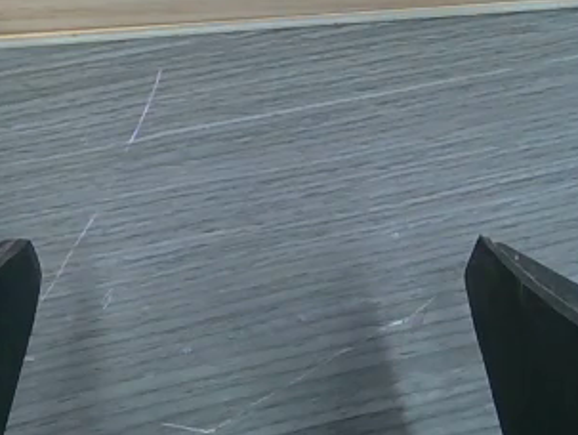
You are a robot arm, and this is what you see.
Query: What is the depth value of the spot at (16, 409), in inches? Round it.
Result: 7 in
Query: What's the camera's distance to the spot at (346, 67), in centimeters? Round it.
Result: 24 cm
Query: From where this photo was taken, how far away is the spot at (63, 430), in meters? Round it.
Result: 0.19 m
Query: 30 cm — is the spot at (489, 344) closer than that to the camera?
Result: Yes
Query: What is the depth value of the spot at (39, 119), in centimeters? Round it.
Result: 22 cm
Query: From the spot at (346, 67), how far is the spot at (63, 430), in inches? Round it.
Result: 5 in
